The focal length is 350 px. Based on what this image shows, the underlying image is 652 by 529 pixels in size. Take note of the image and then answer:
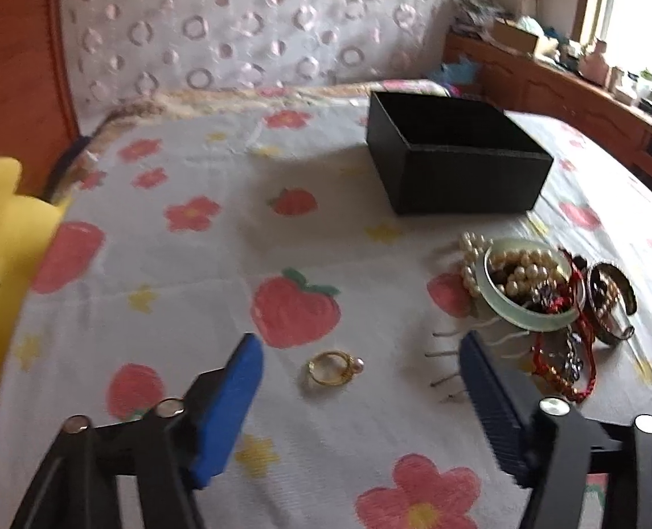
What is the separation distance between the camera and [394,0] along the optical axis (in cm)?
163.3

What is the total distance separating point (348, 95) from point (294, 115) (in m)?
0.98

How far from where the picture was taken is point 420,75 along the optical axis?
6.599 ft

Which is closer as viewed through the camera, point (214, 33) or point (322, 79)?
point (214, 33)

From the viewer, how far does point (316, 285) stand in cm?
20.4

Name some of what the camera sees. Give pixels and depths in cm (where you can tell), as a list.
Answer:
- pale green bangle (505,302)
- metal cuff (614,296): 18.6 cm
- red cord (579,362)
- bed sheet (180,282): 20.3 cm
- black box (453,160): 22.0 cm
- gold ring (333,367)

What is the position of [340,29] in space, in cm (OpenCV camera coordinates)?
(5.2, -138.6, 173.7)

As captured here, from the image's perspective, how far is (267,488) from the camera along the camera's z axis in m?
0.12

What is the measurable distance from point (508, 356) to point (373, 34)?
2175mm

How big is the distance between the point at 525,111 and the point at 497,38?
0.50 meters

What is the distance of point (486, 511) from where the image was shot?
11.1 centimetres

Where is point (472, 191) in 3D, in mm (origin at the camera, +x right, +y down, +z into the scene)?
(109, -54, 241)

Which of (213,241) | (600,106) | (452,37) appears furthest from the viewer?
(452,37)

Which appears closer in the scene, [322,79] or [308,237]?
[308,237]

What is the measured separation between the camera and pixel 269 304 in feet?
0.64

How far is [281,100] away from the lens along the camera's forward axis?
1201 millimetres

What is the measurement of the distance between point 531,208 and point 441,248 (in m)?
0.11

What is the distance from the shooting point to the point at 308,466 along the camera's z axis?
131 millimetres
